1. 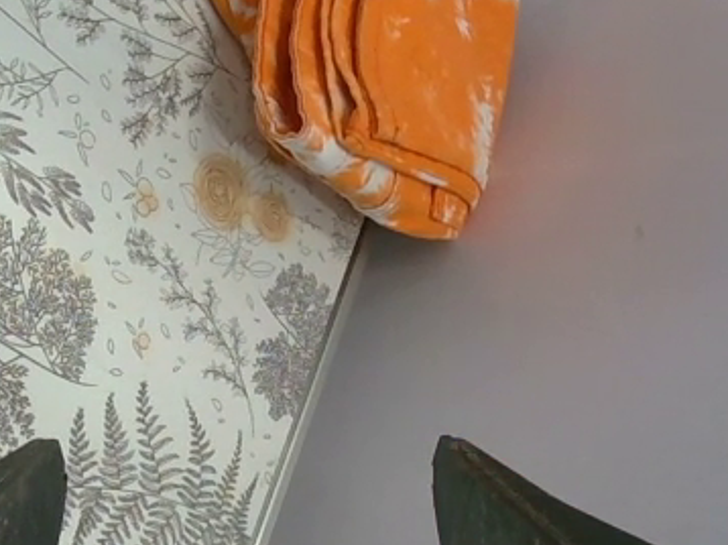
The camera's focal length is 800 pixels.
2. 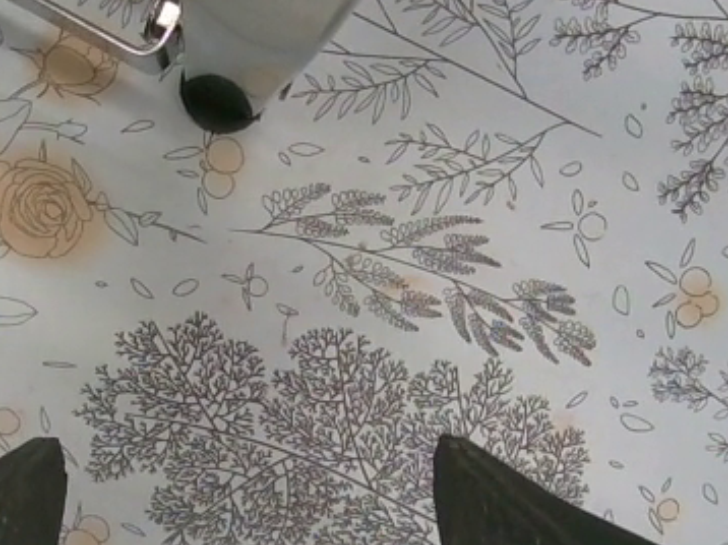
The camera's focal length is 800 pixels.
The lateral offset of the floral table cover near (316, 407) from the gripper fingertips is 1.9 centimeters right.
